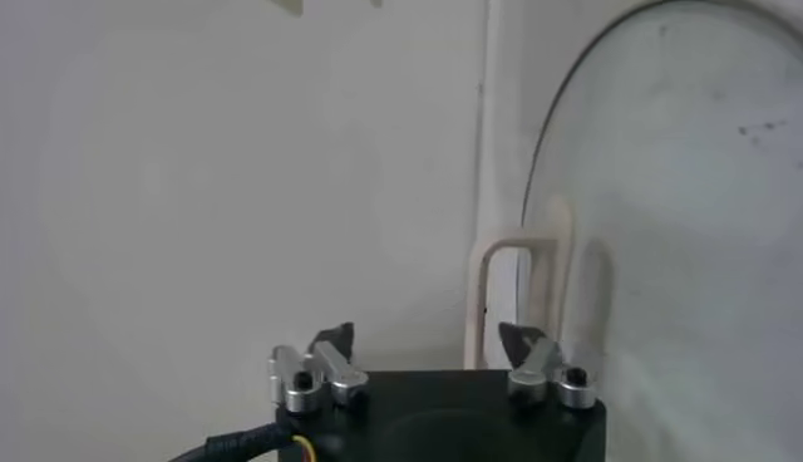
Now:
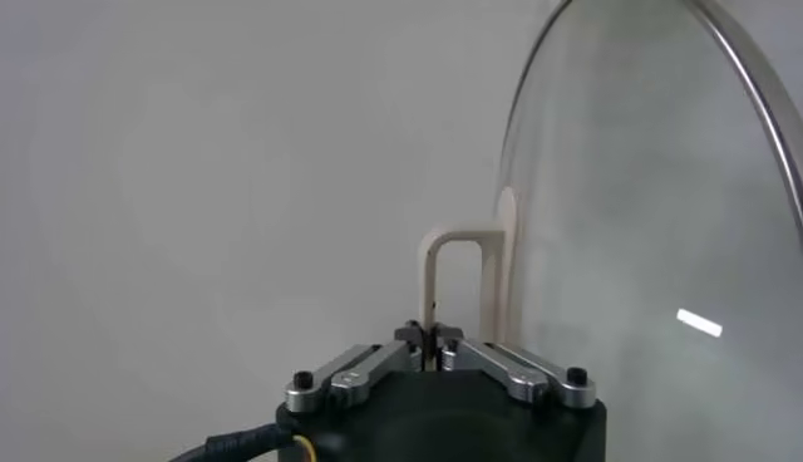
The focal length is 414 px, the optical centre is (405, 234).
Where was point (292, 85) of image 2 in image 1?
[235, 97]
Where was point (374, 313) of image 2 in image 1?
[333, 320]
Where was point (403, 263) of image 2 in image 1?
[358, 269]
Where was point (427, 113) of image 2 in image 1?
[373, 120]
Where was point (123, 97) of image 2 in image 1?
[54, 113]
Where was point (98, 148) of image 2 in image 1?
[29, 167]
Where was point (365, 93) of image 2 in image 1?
[310, 102]
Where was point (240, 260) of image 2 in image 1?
[192, 275]
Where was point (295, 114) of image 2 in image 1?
[239, 126]
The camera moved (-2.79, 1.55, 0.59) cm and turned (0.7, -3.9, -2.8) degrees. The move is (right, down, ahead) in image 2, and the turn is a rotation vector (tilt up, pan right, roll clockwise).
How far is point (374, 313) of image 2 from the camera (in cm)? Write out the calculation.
Same point in image 1: (333, 320)
Lens distortion: small
Corrected for the turn = (333, 320) rotated by (-0.7, 3.9, 2.8) degrees = (357, 322)
Shift in x = 357 - 374 = -17 px
Pixels from centre = 357 - 405 = -48 px
Depth = (focal length * move right - pixels from centre * move ahead) / shift = (414 * (-2.79) - (-48) * 0.59) / (-17) = (-1155.06 - (-28.32)) / (-17) = -1126.74 / (-17) = 66.3 cm
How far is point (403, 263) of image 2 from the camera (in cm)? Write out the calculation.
Same point in image 1: (358, 269)
Lens distortion: small
Corrected for the turn = (358, 269) rotated by (-0.7, 3.9, 2.8) degrees = (385, 272)
Shift in x = 385 - 403 = -18 px
Pixels from centre = 385 - 405 = -20 px
Depth = (focal length * move right - pixels from centre * move ahead) / shift = (414 * (-2.79) - (-20) * 0.59) / (-18) = (-1155.06 - (-11.8)) / (-18) = -1143.26 / (-18) = 63.5 cm
